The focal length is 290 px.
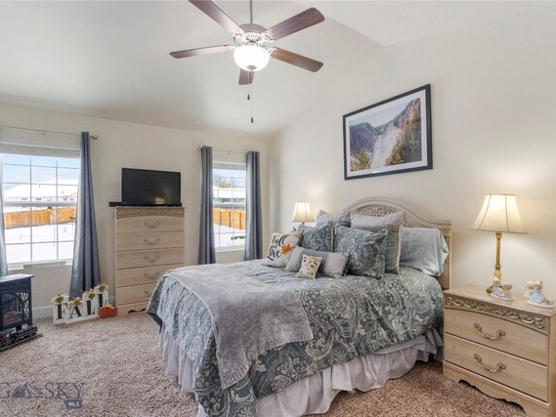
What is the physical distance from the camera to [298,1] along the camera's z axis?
2.41 m

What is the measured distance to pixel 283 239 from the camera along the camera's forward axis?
9.61ft

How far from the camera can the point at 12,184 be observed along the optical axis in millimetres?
3434

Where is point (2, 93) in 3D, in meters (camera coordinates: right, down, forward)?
(-2.96, -1.24, 3.16)

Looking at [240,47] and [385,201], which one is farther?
[385,201]

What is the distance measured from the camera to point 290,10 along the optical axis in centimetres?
266

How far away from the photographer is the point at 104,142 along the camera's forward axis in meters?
3.89

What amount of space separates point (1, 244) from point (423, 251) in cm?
432

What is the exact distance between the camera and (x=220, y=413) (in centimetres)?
147

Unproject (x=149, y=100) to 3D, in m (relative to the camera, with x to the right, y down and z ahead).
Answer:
(-1.60, -1.35, 3.65)

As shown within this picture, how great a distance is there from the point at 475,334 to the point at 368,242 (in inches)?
36.8

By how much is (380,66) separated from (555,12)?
148 cm

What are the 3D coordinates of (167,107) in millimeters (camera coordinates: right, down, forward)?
(-1456, -1329, 3872)

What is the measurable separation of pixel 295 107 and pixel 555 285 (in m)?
3.49

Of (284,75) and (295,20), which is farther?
(284,75)

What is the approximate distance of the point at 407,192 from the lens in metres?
3.03

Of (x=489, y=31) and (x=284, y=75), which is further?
(x=284, y=75)

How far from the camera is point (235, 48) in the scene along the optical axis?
6.54ft

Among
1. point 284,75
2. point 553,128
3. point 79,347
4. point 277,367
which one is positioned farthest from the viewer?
point 284,75

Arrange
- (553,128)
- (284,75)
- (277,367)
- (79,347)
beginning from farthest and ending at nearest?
(284,75), (79,347), (553,128), (277,367)

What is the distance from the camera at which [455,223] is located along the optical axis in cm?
264

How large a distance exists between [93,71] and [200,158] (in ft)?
5.89

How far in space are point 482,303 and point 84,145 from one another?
4.38 m
